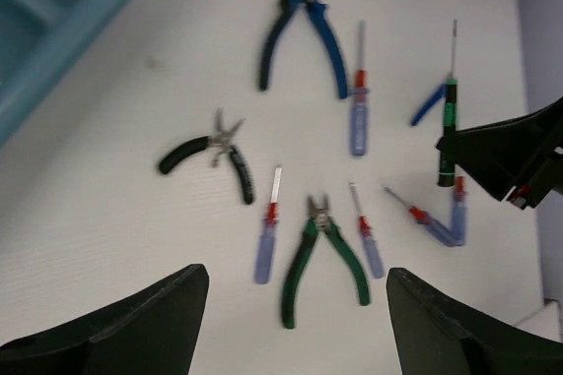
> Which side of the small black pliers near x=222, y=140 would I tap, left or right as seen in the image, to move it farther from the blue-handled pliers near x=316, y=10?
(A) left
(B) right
(B) right
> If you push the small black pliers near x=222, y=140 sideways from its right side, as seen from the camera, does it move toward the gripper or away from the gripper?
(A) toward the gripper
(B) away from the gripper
(B) away from the gripper
